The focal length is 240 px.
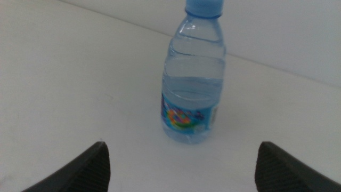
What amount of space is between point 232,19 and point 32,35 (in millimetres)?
369

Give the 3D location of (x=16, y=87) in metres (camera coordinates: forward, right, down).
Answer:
(0.343, -0.218, -0.011)

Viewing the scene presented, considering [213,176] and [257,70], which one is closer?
[213,176]

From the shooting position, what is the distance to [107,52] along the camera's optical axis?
0.445 m

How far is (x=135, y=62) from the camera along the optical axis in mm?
427

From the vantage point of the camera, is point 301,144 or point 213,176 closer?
point 213,176

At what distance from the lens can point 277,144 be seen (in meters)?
0.300

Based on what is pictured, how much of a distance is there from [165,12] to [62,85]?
0.816 ft

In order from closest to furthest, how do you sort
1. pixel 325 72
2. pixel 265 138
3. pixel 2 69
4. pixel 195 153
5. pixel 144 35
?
1. pixel 195 153
2. pixel 265 138
3. pixel 2 69
4. pixel 325 72
5. pixel 144 35

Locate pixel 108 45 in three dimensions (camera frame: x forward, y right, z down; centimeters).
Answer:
(46.4, -11.9, -9.7)

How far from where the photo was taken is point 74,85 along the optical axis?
1.203 feet

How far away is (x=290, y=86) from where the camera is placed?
15.54 inches

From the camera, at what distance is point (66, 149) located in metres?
0.277

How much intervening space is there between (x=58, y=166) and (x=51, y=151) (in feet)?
0.078

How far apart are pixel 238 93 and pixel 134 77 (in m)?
0.168

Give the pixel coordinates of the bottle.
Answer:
(192, 91)

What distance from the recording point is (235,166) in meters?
0.271

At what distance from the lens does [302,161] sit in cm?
28.2
